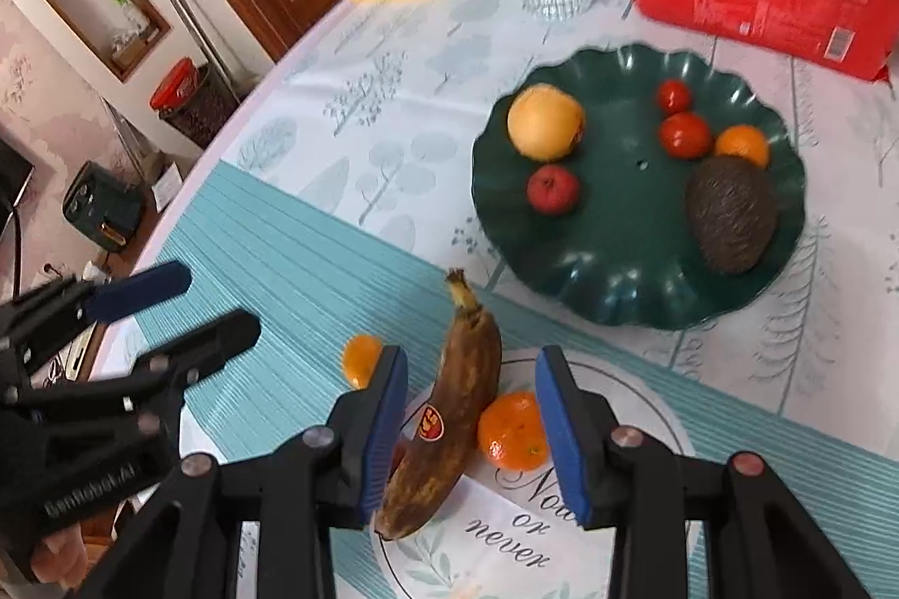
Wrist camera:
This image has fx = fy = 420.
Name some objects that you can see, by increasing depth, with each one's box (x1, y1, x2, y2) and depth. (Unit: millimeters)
yellow orange fruit: [477, 392, 549, 472], 198 mm
dark avocado: [685, 155, 778, 275], 199 mm
brown banana: [375, 269, 502, 540], 210 mm
yellow orange fruit: [713, 125, 770, 168], 229 mm
yellow orange fruit: [341, 333, 383, 390], 256 mm
red cherry tomato: [659, 112, 713, 160], 256 mm
dark green scalloped plate: [472, 44, 805, 330], 257 mm
yellow orange fruit: [507, 84, 585, 163], 272 mm
red cherry tomato: [657, 79, 692, 116], 280 mm

